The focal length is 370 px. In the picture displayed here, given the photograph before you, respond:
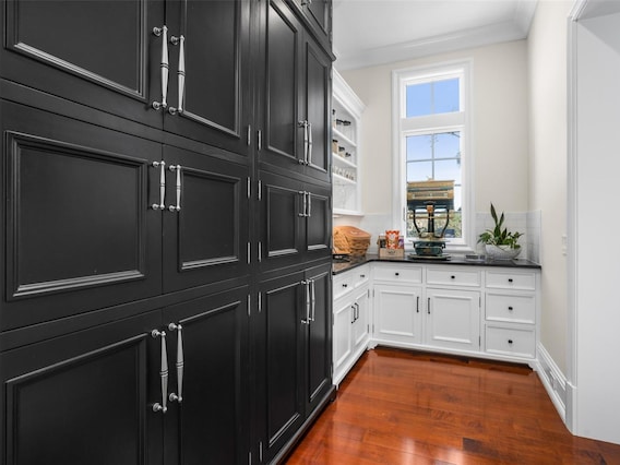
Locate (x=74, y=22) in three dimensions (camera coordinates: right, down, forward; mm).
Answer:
(-537, -481, 861)

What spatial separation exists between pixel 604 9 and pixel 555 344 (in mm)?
2066

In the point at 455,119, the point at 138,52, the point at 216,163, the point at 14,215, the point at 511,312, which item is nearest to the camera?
the point at 14,215

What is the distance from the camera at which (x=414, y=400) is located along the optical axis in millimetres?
2491

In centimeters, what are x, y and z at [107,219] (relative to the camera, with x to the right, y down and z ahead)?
(-51, -3, 95)

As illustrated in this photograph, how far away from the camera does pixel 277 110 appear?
1.76 m

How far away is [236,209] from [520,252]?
3.08 metres

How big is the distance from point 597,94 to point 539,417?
1.96m

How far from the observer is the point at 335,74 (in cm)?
322

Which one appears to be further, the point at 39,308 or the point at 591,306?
the point at 591,306

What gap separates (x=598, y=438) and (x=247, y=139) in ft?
8.15

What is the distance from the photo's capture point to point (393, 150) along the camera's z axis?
4.08 metres

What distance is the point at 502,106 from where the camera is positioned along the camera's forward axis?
3.62 metres

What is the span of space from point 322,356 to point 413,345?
146cm

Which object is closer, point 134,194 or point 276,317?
point 134,194

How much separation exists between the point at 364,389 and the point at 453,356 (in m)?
1.10

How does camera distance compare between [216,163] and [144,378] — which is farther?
[216,163]

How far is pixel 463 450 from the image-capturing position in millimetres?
1939

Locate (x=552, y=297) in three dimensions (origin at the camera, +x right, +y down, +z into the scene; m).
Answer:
(1.74, 0.46, 2.54)

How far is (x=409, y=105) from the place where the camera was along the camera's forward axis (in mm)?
4092

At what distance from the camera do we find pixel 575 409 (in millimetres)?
2040

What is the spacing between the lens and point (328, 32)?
7.81 feet

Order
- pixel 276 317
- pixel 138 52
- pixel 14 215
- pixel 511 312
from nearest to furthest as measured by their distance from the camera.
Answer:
1. pixel 14 215
2. pixel 138 52
3. pixel 276 317
4. pixel 511 312
